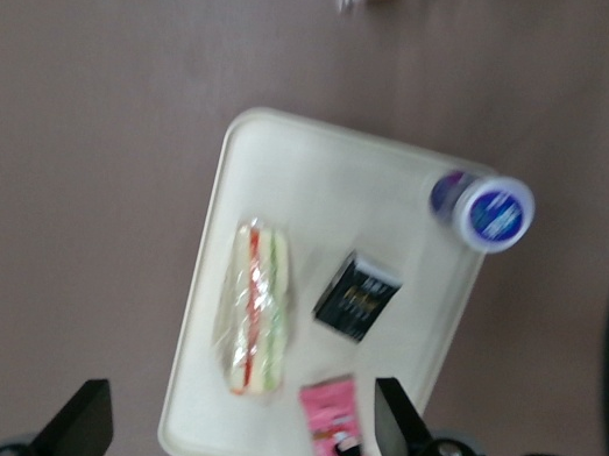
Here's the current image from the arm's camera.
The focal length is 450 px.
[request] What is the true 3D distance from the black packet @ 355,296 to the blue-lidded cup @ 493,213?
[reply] They're about 5.5 inches apart.
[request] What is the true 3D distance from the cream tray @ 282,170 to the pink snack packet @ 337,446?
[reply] They're about 11.6 inches apart.
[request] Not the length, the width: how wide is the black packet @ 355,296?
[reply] 2.1 inches or so.
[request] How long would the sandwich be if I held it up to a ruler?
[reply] Approximately 6.8 inches.
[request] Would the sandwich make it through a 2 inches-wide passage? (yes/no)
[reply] no
